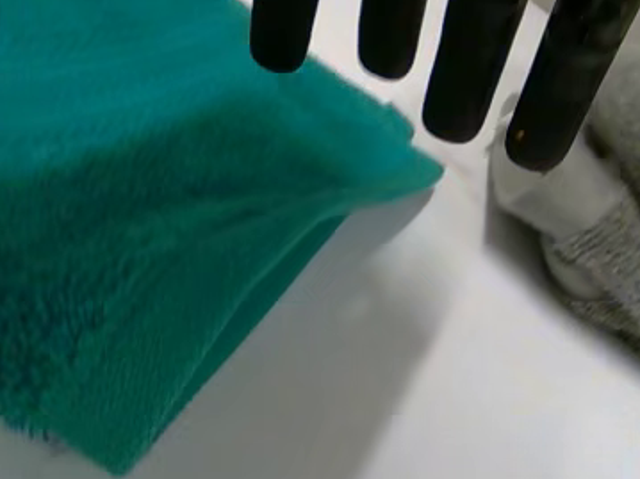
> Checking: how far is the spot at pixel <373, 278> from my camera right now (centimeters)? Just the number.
20.7
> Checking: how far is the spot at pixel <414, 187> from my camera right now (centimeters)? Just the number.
25.0
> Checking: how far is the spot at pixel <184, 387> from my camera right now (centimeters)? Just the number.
14.5
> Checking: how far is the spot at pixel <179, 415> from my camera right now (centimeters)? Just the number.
14.1
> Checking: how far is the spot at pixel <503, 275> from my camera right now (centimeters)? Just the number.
24.7
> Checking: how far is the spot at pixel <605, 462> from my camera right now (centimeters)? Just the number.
20.5
